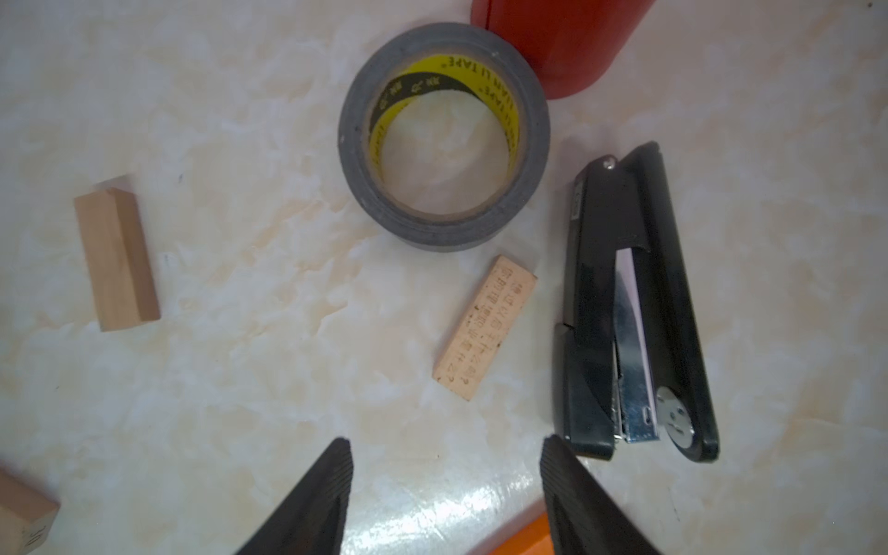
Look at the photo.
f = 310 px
Would 'it's to the left of the black stapler' be a correct hint for locating the grey tape roll in this photo?
Yes

Between the claim that the black stapler is further left than the plain wood block at (112, 236) and the claim that the plain wood block at (112, 236) is further left than the black stapler, which is correct, the second claim or the first claim?
The second claim

Which would you need a smaller bag to carry, the plain wood block at (112, 236) or the black stapler?
The plain wood block

To set a block down between the plain wood block at (112, 236) and the grey tape roll in the image, which side of the plain wood block at (112, 236) should it go on, left or right?
Right

After a quarter turn clockwise of the image, which of the black stapler or the grey tape roll lies closer to the left edge?
The black stapler

Suppose a life-size photo of the black stapler is scaled to the real-world size of the plain wood block at (112, 236). Does it get enlarged?
No

